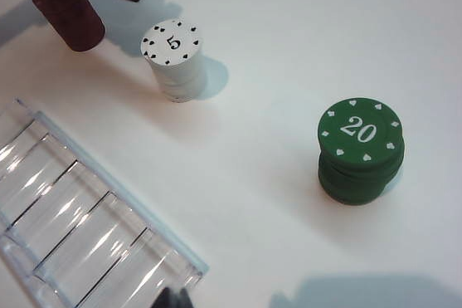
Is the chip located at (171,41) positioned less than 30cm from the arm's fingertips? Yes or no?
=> yes
